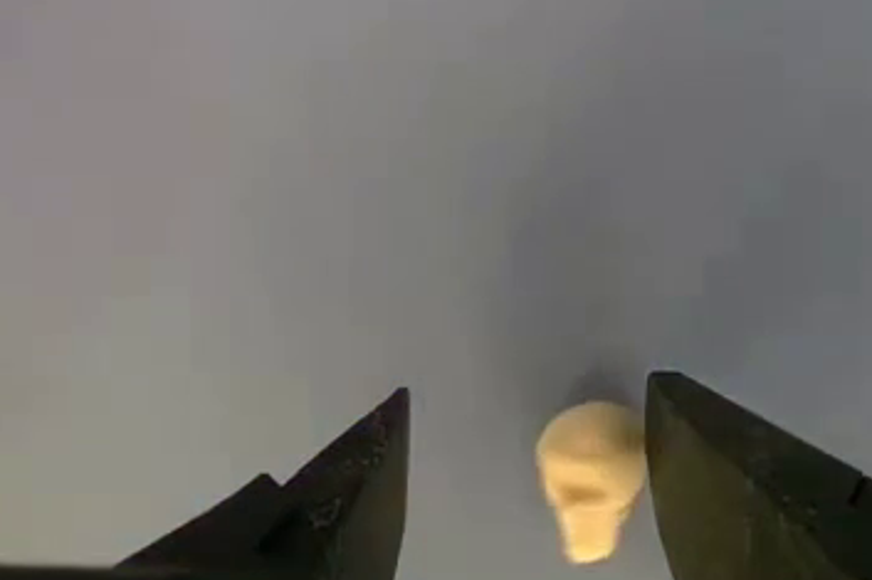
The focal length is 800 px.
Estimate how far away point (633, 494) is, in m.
0.114
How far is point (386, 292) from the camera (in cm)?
12.4
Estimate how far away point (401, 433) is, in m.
0.088
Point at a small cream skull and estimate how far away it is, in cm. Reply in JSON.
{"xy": [589, 443], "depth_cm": 11.2}
